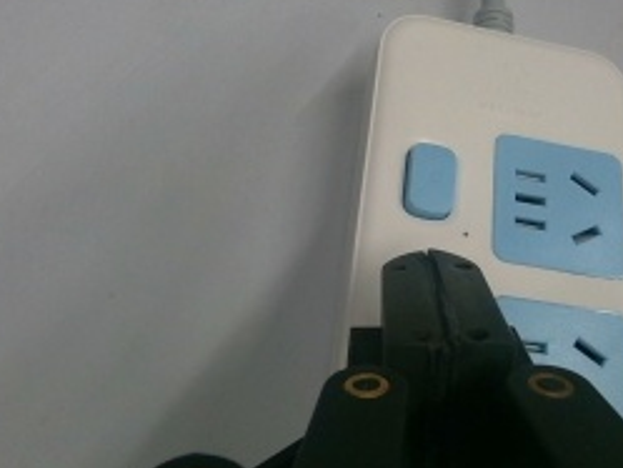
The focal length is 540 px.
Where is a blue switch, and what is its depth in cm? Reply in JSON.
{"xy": [426, 181], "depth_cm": 12.5}
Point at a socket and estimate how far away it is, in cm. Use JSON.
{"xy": [556, 206], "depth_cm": 13.0}
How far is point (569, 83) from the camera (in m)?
0.143
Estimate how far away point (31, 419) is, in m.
0.122
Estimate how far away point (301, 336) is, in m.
0.139
